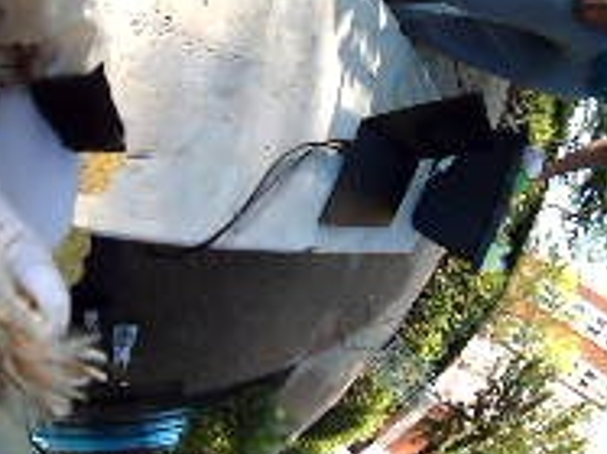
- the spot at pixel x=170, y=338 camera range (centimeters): 106.3
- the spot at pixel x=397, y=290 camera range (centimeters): 288.8
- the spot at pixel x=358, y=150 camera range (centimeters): 49.7
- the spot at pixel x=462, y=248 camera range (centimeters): 72.3
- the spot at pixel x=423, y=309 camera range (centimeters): 389.1
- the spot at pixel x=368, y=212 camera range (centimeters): 64.1
